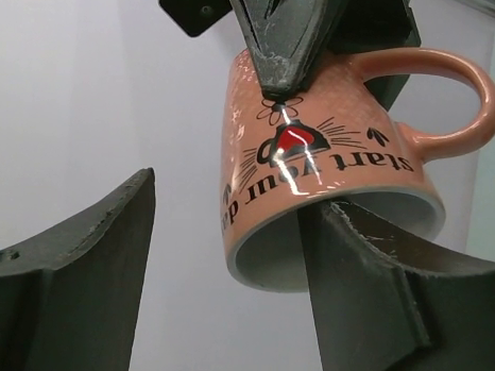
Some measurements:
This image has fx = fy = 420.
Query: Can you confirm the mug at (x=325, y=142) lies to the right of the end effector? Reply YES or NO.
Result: YES
